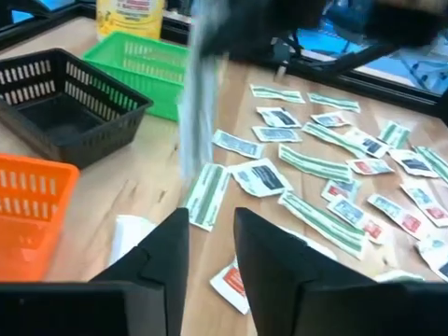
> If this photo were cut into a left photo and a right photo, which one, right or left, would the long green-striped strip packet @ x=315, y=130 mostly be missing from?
Left
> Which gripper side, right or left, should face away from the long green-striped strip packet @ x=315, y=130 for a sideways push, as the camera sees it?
Left
